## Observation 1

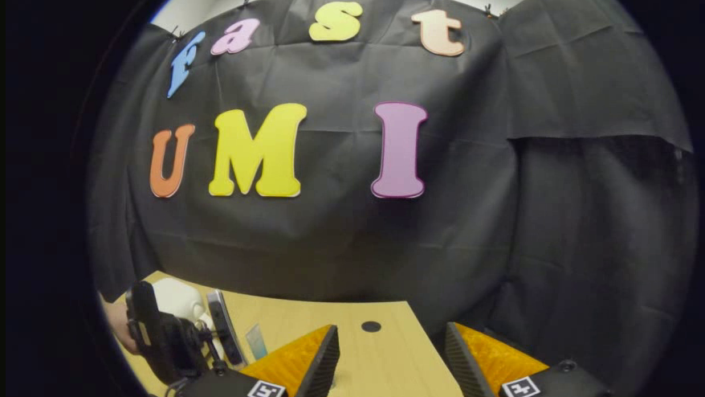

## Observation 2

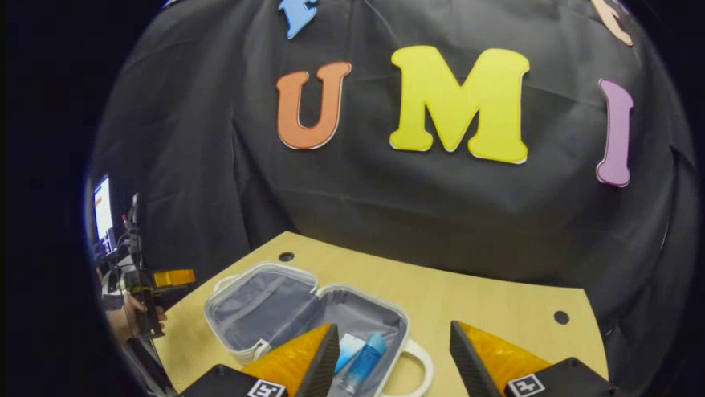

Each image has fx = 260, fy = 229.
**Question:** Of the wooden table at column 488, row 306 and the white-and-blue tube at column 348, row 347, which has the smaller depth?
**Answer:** Closer: the white-and-blue tube

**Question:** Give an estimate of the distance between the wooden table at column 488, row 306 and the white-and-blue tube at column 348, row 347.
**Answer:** 0.364 m

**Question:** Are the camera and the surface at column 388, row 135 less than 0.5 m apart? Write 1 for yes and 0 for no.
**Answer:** 0

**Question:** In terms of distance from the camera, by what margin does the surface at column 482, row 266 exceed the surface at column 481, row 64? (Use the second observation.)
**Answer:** Close to 0.143 m.

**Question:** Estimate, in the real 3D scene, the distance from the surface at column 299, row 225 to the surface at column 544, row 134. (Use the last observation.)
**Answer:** I'd say 0.884 m.

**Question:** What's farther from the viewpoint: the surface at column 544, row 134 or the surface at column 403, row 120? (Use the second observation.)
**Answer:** The surface at column 403, row 120 is farther.

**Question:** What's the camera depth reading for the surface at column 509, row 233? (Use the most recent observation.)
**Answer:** Roughly 0.572 m from the viewpoint.

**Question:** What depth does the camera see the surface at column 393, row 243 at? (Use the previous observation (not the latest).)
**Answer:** Maybe 0.791 m.

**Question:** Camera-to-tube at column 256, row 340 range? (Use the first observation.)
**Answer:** Maybe 0.389 m.

